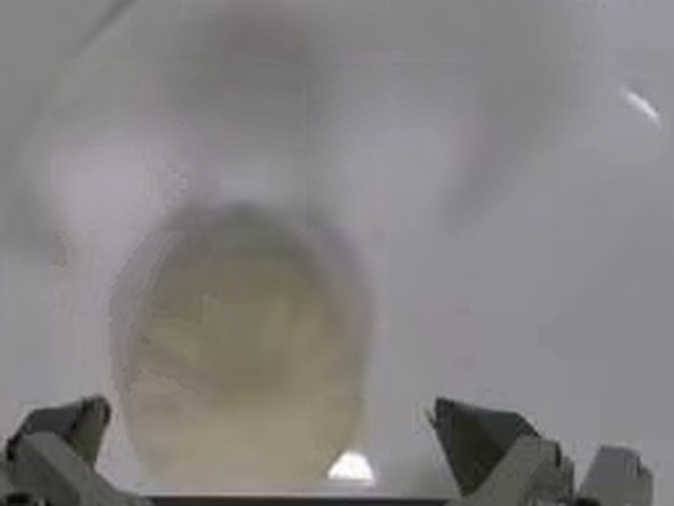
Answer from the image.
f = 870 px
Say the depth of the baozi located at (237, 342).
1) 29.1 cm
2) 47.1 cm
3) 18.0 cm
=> 1
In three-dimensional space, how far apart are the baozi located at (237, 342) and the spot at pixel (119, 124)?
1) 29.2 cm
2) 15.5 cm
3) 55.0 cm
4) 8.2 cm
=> 4
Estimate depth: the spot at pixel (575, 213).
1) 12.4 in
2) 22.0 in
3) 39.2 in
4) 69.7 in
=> 1
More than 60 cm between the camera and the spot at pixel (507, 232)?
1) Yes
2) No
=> 2
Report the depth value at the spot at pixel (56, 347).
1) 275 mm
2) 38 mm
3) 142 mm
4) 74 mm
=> 1
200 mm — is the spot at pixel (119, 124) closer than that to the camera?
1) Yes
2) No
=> 2
